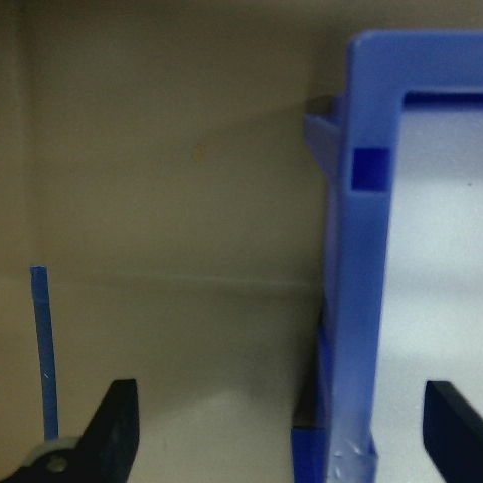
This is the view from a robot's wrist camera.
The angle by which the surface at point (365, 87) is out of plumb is 84 deg.
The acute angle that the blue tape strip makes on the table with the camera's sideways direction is 88 deg.
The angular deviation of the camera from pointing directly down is 16 deg.
